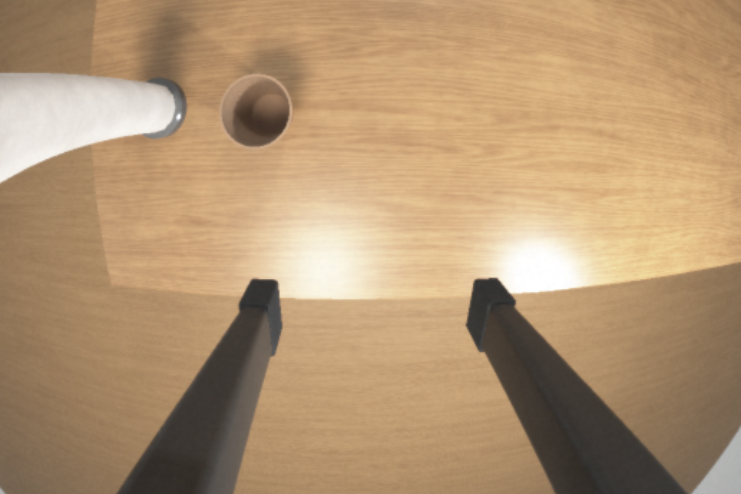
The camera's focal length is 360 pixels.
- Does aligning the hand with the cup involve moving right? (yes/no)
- No
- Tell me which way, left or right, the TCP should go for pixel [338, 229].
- Left
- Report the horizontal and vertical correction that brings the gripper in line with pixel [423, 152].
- Right: 9.5 centimetres, up: 0.1 centimetres
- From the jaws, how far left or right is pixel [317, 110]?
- Left: 5.1 centimetres
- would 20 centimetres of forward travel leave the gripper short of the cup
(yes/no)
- Yes
